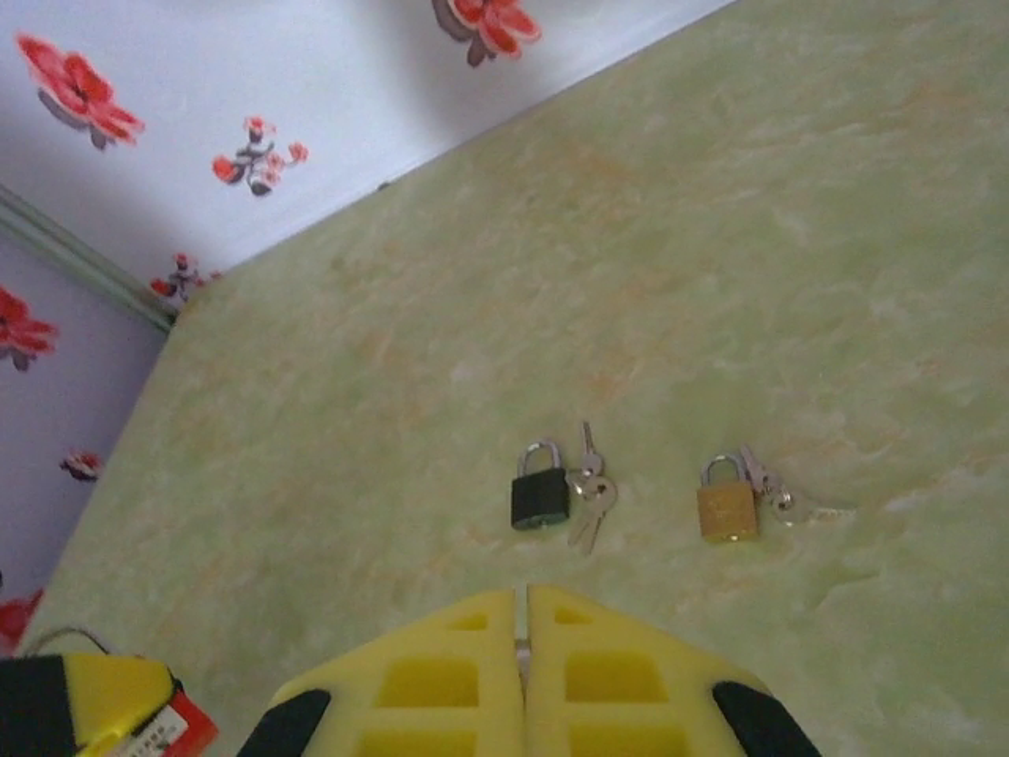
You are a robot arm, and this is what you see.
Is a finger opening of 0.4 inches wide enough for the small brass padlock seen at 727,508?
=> nope
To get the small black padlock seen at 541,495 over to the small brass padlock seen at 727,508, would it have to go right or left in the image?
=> right
